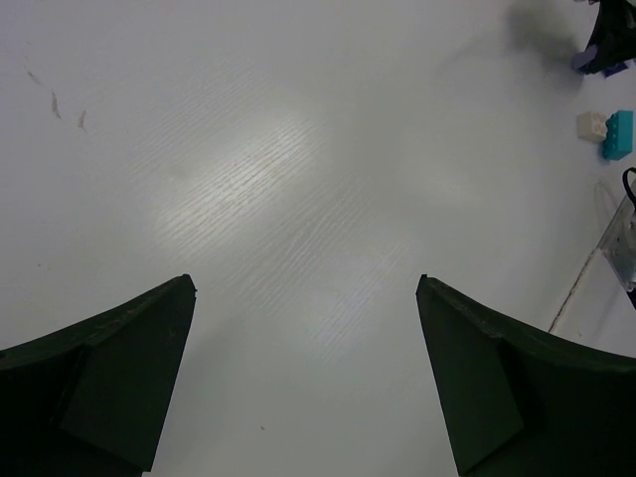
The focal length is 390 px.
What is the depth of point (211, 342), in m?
0.289
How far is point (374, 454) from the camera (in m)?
0.343
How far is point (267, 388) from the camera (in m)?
0.305
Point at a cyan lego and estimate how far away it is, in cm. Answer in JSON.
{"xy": [617, 146], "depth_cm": 54.3}
